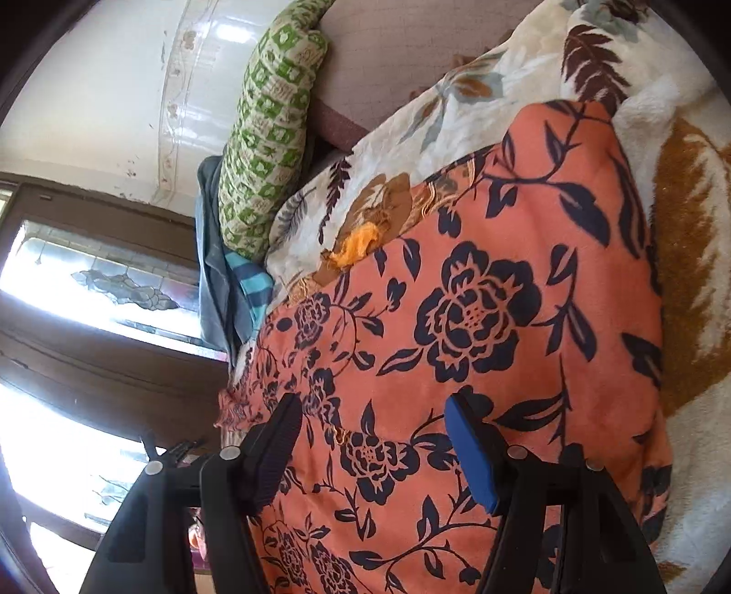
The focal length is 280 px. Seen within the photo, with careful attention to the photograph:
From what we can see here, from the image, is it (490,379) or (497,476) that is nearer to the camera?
(497,476)

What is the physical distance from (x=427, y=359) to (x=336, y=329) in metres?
0.111

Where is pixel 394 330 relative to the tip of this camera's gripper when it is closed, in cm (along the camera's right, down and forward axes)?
(1.6, -3.1, 6.3)

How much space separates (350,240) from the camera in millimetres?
280

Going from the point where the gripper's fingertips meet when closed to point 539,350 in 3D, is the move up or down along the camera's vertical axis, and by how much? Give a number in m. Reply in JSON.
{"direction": "up", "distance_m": 0.024}

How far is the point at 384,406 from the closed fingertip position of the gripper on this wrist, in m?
0.057

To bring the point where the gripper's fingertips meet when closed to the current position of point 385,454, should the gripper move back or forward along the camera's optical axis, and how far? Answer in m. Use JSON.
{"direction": "forward", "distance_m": 0.043}

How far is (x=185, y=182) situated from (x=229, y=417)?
1029mm

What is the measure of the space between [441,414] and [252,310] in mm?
526

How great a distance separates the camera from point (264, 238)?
1.870 ft

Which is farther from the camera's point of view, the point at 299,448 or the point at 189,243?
the point at 189,243

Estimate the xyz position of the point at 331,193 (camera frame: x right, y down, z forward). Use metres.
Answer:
(-0.060, -0.197, 0.397)

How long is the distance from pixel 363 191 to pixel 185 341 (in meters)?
1.025

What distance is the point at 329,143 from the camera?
49.6 cm

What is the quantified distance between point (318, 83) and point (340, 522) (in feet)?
1.819

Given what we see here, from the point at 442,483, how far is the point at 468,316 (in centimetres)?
9.4

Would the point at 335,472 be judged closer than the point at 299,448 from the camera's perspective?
Yes

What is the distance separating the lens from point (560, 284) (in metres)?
0.100

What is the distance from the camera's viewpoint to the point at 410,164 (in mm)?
249

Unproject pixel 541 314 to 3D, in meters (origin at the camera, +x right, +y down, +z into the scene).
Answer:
(0.078, -0.004, 0.111)

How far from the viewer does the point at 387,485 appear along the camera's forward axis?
0.535 feet

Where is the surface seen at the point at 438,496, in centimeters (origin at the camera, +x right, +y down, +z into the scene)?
(3.8, 9.8, 13.2)

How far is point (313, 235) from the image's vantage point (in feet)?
1.409

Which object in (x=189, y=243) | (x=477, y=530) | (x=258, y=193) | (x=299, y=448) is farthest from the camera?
(x=189, y=243)

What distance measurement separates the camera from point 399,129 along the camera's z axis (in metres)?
0.285

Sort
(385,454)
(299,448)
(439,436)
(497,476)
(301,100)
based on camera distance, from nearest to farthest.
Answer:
(497,476), (439,436), (385,454), (299,448), (301,100)

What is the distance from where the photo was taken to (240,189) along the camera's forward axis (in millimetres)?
460
